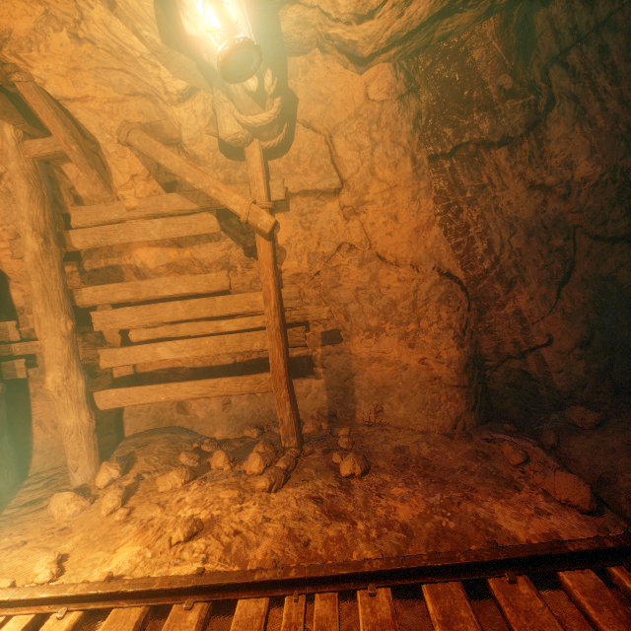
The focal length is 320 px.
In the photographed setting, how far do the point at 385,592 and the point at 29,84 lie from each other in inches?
198

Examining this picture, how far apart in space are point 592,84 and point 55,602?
6.92 m

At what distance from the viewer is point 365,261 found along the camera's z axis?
13.6 ft

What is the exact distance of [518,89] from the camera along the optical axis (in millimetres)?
3543

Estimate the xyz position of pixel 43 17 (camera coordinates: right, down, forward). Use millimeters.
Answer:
(-2245, -2465, 2607)

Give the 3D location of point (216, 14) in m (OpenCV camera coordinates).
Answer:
(-0.45, -1.38, 1.44)

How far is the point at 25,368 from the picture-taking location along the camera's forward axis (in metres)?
4.07

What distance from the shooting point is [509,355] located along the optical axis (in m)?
4.01

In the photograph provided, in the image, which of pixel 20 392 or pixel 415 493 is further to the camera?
pixel 20 392

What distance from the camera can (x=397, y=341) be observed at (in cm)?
414

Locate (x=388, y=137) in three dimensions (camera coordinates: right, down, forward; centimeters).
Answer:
(88, -214, 380)

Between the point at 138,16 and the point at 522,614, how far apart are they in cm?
460

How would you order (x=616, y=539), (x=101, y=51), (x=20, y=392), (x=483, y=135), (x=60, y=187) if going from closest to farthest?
(x=616, y=539), (x=101, y=51), (x=483, y=135), (x=60, y=187), (x=20, y=392)

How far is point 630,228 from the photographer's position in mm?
3963

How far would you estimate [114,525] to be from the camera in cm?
311

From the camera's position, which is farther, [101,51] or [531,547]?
[101,51]

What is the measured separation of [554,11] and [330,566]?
5.73 meters

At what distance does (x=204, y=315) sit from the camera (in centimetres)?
393

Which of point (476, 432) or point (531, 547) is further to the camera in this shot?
point (476, 432)

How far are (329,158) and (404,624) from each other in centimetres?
430

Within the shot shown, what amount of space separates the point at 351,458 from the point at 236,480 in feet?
4.07

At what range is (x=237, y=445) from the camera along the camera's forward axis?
448cm

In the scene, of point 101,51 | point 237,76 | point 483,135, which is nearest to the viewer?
point 237,76
